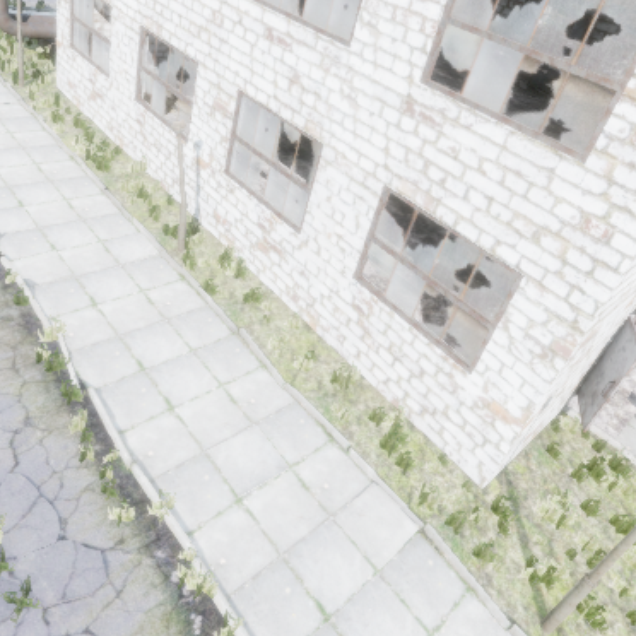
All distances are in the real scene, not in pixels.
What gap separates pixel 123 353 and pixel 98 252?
10.5ft

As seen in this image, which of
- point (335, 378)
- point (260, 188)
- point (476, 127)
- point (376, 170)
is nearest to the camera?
point (476, 127)

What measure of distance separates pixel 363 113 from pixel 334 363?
505 cm

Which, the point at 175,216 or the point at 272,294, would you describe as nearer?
the point at 272,294

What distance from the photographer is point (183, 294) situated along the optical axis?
471 inches

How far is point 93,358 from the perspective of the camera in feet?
33.2

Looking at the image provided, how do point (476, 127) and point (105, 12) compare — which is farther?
point (105, 12)

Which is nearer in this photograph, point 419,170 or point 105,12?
point 419,170

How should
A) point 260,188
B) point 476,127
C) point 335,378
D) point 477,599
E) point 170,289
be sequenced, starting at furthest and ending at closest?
point 260,188
point 170,289
point 335,378
point 477,599
point 476,127

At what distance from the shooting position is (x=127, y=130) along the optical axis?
1568cm

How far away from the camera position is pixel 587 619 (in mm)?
8769

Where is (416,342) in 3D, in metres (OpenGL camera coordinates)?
(1.79, -0.37, -10.09)

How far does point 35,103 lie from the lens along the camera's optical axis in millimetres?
16687

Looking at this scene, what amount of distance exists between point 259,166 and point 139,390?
918 centimetres

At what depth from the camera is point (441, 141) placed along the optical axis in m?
8.31

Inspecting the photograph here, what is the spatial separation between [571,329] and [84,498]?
731 centimetres

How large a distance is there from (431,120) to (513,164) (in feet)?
5.08

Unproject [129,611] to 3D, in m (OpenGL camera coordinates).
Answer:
(-2.32, -3.51, -7.41)

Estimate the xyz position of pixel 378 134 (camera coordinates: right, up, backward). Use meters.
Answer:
(1.06, 3.24, -9.14)

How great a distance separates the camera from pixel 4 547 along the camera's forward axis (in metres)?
7.57

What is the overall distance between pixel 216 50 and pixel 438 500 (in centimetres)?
1012

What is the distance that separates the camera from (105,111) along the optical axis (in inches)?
645

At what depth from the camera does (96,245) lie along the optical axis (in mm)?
12509
